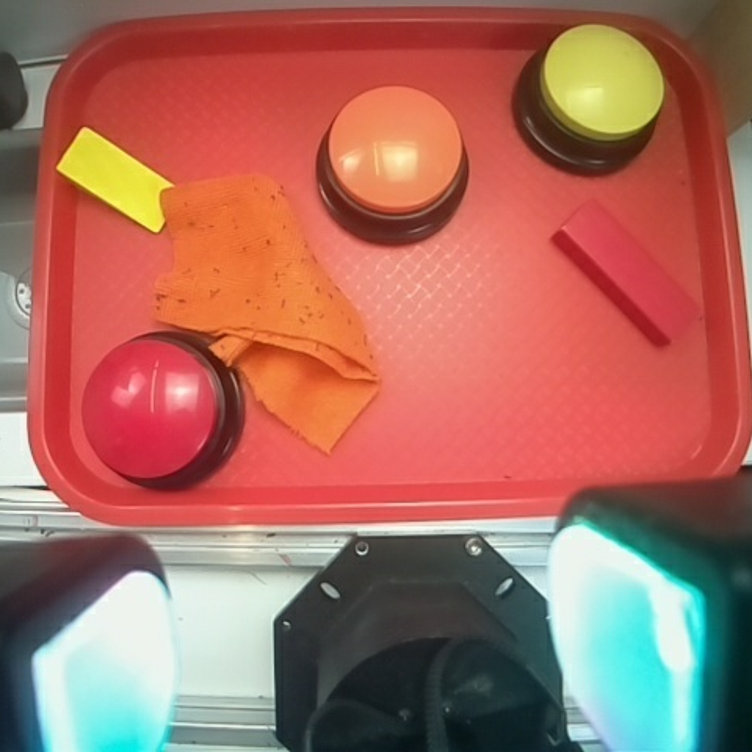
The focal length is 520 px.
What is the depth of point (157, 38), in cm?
30.2
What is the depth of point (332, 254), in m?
0.302
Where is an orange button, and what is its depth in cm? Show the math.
Position in the image: (394, 141)
Edges: (329, 150), (461, 150)
Size in the image = 461 − 329 = 132 px
Physical size ≈ 7.1 cm
Depth = focal length × physical size ÷ size in the image = 520 × 7.1 ÷ 132 = 28.0 cm
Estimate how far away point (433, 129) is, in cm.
27.5
